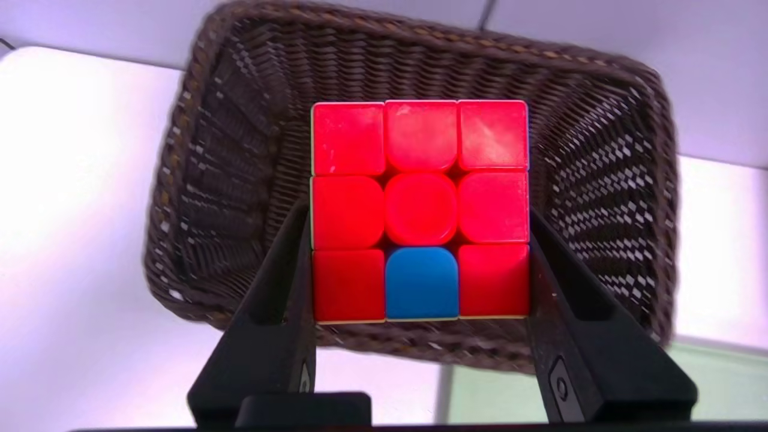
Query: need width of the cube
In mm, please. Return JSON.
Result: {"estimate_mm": 20}
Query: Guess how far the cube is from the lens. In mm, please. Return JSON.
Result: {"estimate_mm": 106}
